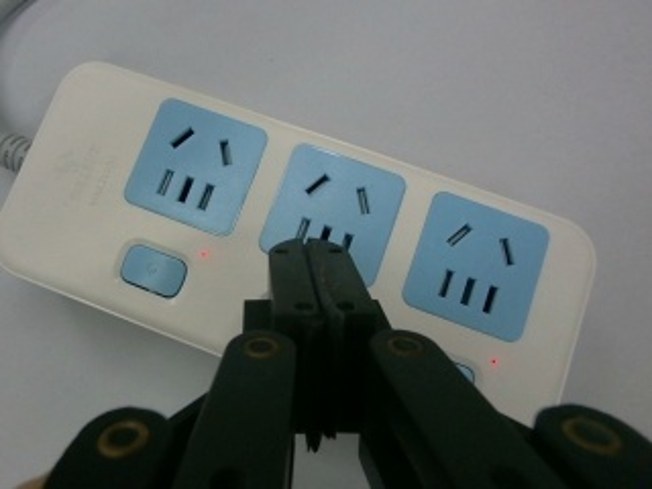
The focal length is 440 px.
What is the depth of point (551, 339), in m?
0.119
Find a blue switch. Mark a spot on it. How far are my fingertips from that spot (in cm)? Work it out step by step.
Where the fingertips would meet: pixel (306, 274), depth ≈ 11.4 cm
Blue switch: pixel (153, 269), depth ≈ 12.5 cm
Forward = object depth − fingertip depth = 12.5 − 11.4 = 1.1 cm
Right of the fingertips ≈ -4.2 cm
Down from the fingertips ≈ 0.0 cm
Distance = √(forward² + right² + down²) = √(1.1² + (-4.2)² + 0.0²) = 4.3 cm
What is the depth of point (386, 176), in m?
0.126
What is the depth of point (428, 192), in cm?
12.5
